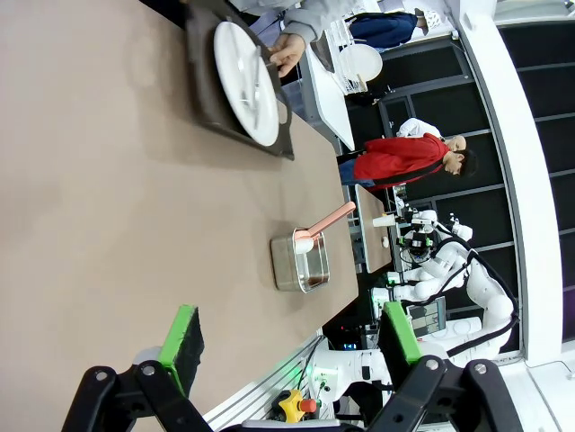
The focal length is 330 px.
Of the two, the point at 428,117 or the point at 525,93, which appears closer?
the point at 525,93

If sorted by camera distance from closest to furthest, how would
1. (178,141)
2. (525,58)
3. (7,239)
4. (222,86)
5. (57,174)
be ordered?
(7,239) < (57,174) < (178,141) < (222,86) < (525,58)

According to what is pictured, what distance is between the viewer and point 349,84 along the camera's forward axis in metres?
1.806

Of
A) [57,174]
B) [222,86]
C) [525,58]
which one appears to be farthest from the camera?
[525,58]

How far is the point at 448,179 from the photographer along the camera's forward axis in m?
4.544

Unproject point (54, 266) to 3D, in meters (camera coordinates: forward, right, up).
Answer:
(0.244, -0.213, -0.042)

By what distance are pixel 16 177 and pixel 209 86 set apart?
0.337 meters

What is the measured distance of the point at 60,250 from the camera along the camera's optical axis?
0.253 meters

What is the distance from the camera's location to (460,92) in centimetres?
435.5

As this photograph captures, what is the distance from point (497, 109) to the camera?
150.00 inches

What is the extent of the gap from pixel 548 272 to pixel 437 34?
3.919 m

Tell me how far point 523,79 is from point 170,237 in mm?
5295

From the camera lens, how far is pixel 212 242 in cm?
47.2

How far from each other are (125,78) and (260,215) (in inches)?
13.89

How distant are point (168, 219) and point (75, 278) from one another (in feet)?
0.510

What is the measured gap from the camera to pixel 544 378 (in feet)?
9.475

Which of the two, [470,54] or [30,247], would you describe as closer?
[30,247]

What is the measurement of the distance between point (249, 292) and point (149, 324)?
0.221 metres

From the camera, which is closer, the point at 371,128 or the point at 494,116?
the point at 494,116

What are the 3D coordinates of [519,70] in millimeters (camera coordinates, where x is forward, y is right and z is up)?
(3613, 3485, 2243)

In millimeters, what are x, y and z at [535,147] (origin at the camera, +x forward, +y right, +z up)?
(3561, 3511, 1037)

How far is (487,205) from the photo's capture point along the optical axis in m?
4.262

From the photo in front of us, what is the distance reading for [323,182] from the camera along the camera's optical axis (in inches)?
41.01
